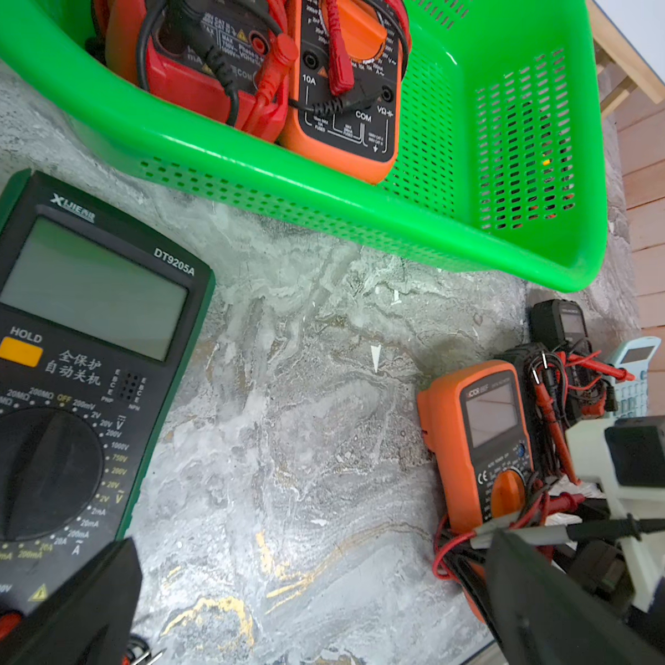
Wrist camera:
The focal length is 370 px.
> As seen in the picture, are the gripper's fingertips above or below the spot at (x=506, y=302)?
below
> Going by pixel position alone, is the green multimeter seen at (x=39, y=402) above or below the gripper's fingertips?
above
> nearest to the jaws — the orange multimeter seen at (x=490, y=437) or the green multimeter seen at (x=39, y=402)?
the green multimeter
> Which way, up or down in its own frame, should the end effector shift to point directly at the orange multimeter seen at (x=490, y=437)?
down
